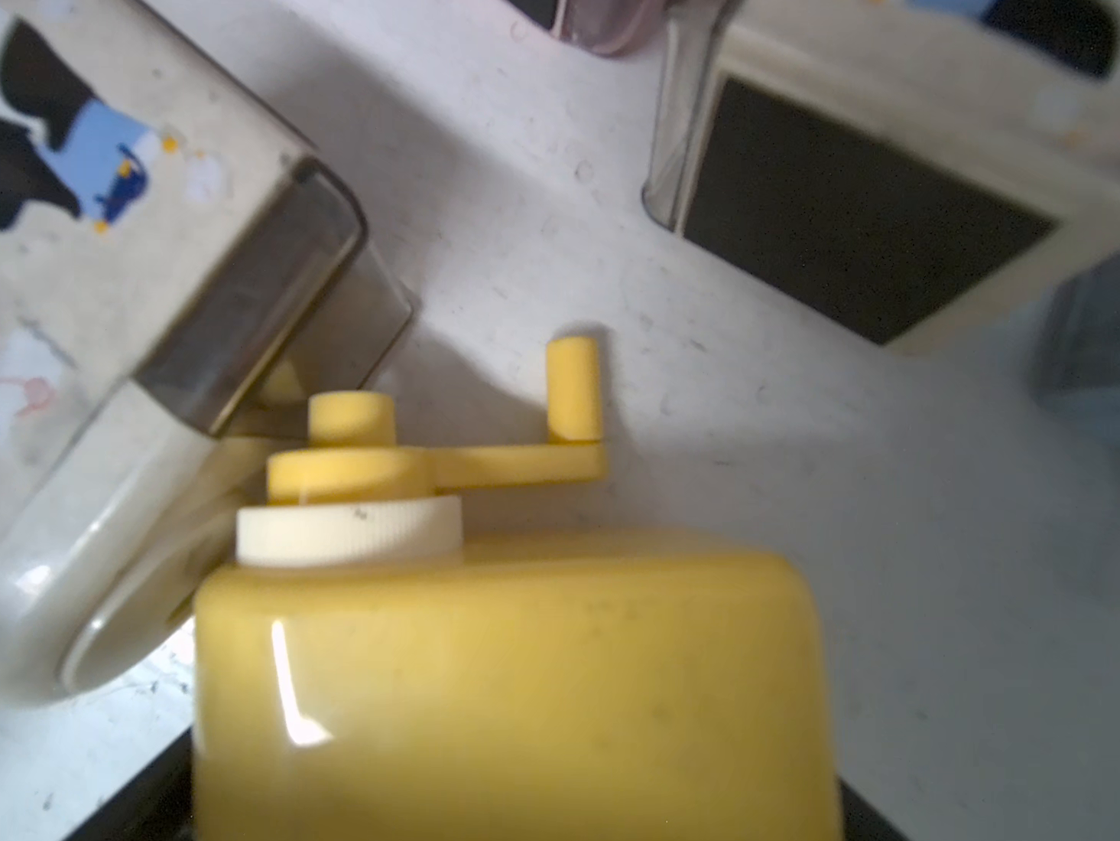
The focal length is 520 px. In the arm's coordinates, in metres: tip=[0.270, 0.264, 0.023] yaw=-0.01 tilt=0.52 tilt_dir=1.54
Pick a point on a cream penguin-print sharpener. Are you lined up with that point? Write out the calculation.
Cream penguin-print sharpener: pixel (18, 340)
Where the gripper would land: (488, 701)
Offset right in the picture ≈ -0.058 m
Offset up in the picture ≈ 0.059 m
Picture right, in the arm's axes = (cos(yaw), sin(yaw)) = (cos(-0.01), sin(-0.01)) = (1.000, -0.010)
Picture up, in the arm's axes = (-sin(yaw), cos(yaw)) = (0.010, 1.000)
Move = offset right × picture right + offset up × picture up = -0.058 × (1.000, -0.010) + 0.059 × (0.010, 1.000) = (-0.057, 0.060) m
New position = tip + move = (0.270, 0.264) + (-0.057, 0.060) = (0.213, 0.324) m
Distance to move = √((-0.057)² + 0.060²) = 0.083 m
Lined up (within 0.02 m)? 0.083 ≥ 0.02, so no
